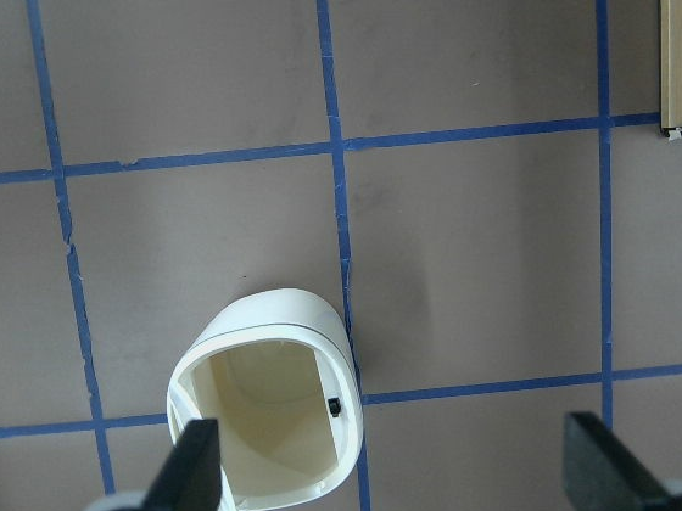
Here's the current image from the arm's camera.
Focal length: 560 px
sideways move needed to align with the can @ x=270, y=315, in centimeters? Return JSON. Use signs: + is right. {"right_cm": -6.7}
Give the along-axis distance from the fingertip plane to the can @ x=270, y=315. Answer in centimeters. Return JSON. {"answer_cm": 24.6}
